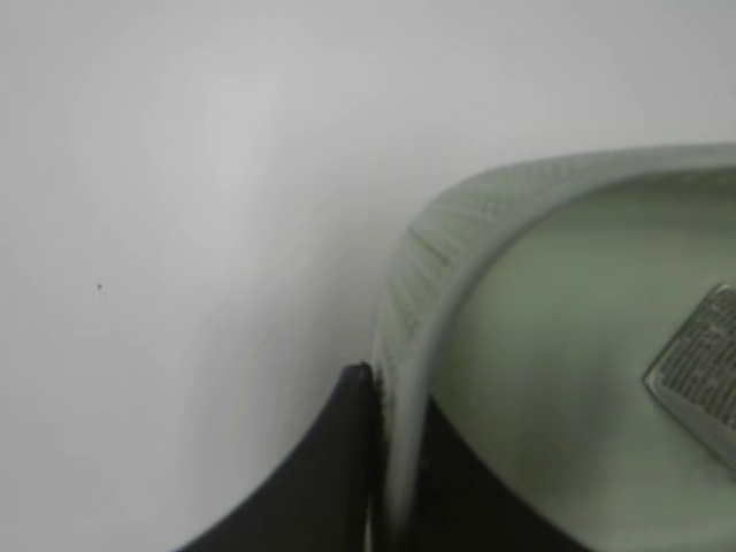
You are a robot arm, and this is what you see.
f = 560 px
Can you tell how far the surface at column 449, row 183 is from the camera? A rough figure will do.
around 0.23 meters
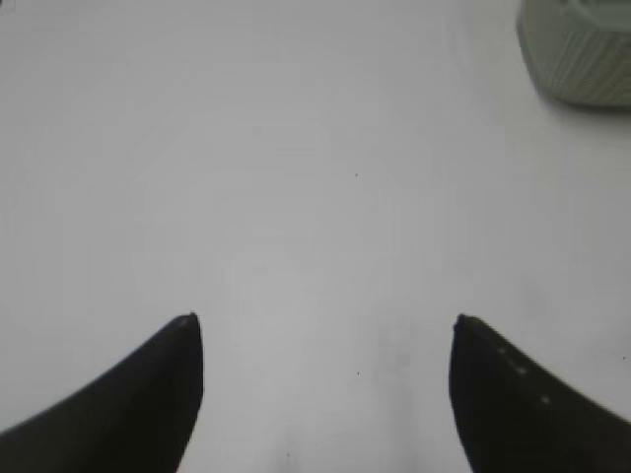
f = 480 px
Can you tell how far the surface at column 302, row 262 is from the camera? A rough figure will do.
around 0.33 meters
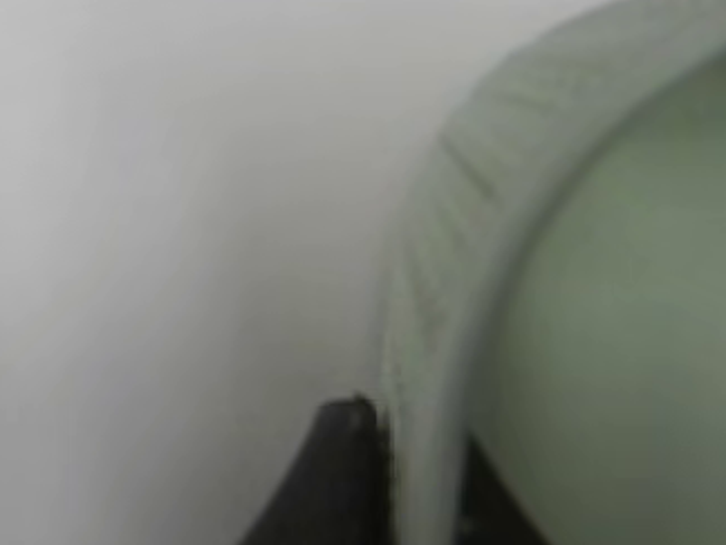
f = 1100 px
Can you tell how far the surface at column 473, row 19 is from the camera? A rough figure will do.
around 0.22 meters
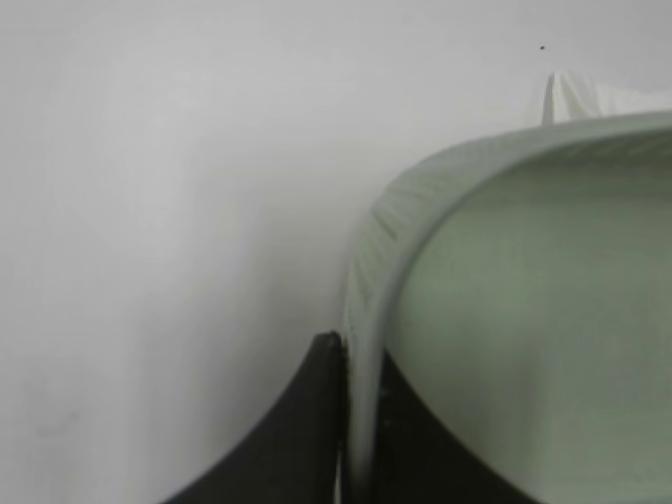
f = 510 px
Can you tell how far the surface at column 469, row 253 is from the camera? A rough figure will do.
around 0.18 meters
